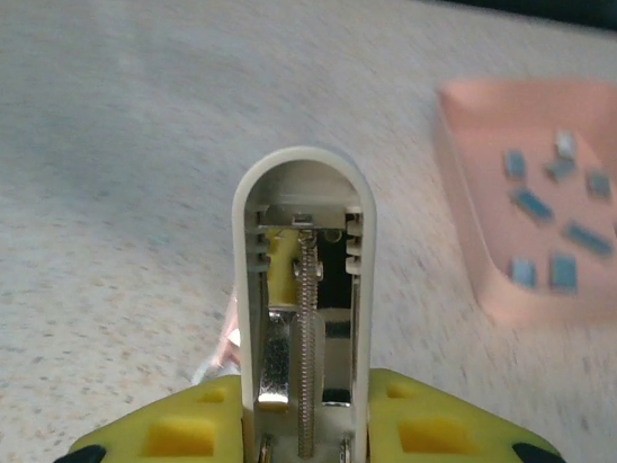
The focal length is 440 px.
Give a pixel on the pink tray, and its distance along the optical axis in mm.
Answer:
[480,150], 333 mm

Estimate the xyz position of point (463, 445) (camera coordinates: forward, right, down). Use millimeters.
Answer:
(70, 25, 34)

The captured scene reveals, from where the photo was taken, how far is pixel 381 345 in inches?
9.21

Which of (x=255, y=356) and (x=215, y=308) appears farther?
(x=215, y=308)

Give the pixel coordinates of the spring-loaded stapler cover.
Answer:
[301,239]

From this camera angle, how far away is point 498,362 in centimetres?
22.7

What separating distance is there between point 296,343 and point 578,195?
0.957ft

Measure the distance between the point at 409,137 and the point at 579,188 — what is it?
124mm

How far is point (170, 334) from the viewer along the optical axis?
0.785 ft

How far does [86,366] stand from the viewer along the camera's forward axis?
227 millimetres

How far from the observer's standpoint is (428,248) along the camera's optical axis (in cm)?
27.5

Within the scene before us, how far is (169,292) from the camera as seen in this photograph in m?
0.26

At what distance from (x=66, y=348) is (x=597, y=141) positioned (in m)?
0.38

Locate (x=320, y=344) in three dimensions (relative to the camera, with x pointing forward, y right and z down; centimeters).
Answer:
(8.2, 0.2, 2.1)

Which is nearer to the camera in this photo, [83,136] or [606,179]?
[606,179]

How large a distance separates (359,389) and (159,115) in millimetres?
350

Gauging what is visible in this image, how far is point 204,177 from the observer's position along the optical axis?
1.050 feet

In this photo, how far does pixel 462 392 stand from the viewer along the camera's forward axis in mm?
217

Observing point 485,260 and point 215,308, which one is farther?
point 215,308
